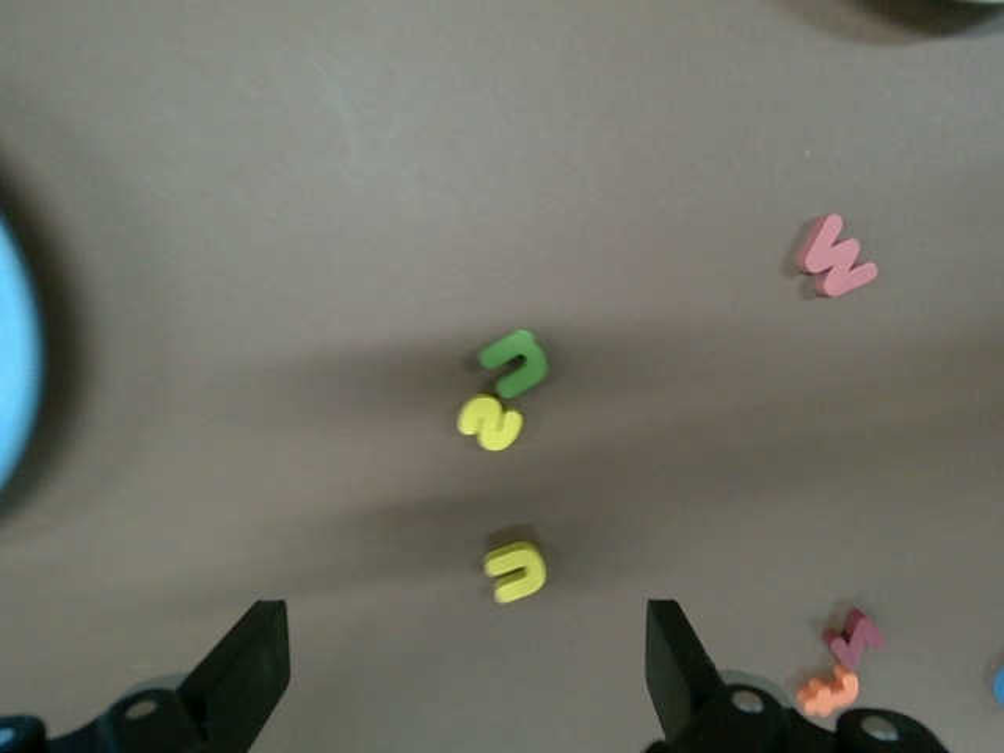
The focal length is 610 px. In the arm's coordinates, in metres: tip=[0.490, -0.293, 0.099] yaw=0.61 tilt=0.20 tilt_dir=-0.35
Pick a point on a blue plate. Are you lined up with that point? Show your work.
Blue plate: at (19, 306)
Spot straight below the gripper: (455, 469)
Offset right in the image ≈ -0.149 m
Offset up in the image ≈ 0.078 m
Image right, in the arm's axes = (cos(yaw), sin(yaw)) = (cos(0.61), sin(0.61)) = (0.820, 0.573)
Image up, in the arm's axes = (-sin(yaw), cos(yaw)) = (-0.573, 0.820)
Move = offset right * image right + offset up * image up = -0.149 * (0.820, 0.573) + 0.078 * (-0.573, 0.820) = (-0.167, -0.021) m
Target = tip + move = (0.490, -0.293) + (-0.167, -0.021) = (0.323, -0.314) m
Length of the move = sqrt((-0.167)^2 + (-0.021)^2) = 0.168 m
Lined up (within 0.02 m)? 0.168 >= 0.02, so no
